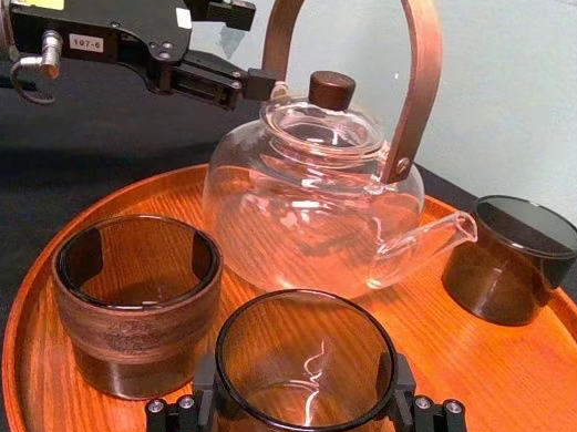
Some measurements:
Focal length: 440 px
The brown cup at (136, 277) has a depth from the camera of 23 cm.
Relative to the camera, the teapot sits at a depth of 23 cm.
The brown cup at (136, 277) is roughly 6 cm across.
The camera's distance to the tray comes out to 24 cm.
